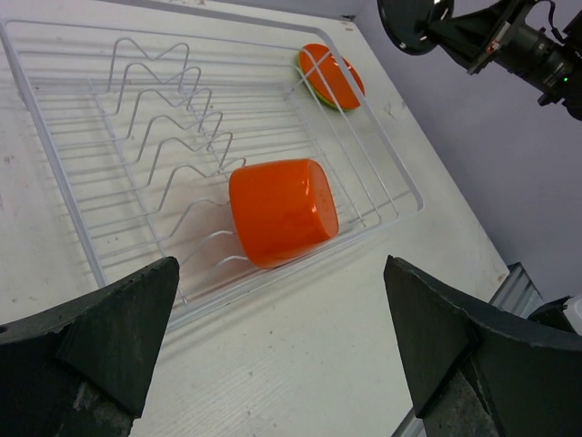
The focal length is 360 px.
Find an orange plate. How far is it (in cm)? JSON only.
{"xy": [332, 73], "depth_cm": 69.5}
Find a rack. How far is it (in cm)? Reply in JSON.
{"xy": [146, 116], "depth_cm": 43.0}
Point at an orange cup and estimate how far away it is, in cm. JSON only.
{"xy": [282, 200], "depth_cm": 34.0}
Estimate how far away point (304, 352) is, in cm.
41.7
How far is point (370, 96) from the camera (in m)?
0.770
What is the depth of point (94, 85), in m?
0.407
